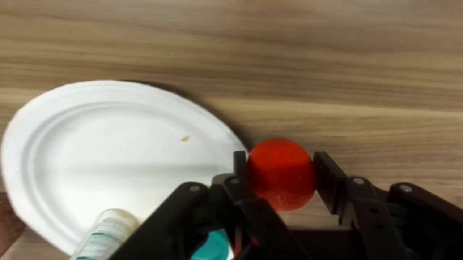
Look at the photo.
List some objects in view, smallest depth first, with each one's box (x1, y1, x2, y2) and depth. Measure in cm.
white plate: [1, 81, 245, 254], 22.8 cm
white bottle: [70, 209, 139, 260], 24.1 cm

